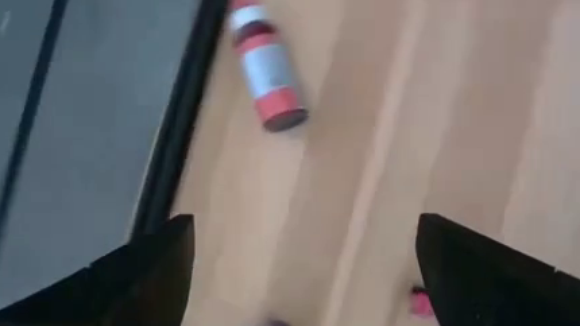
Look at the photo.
Distance from camera to the spot at (403, 279): does it exceed 49 cm? Format: JSON
Answer: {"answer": false}
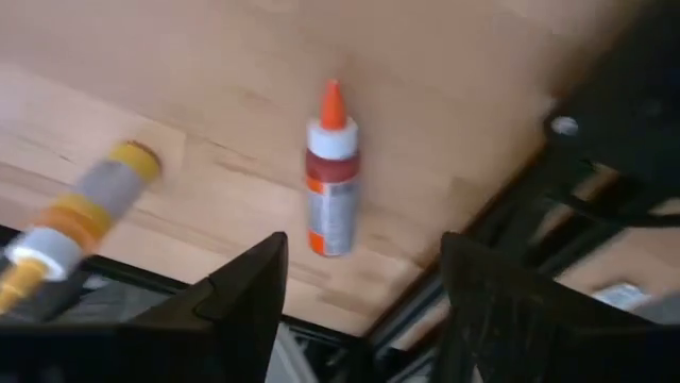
Distance from camera to the spot at (191, 23): does it exceed 29 cm? Format: JSON
Answer: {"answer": false}
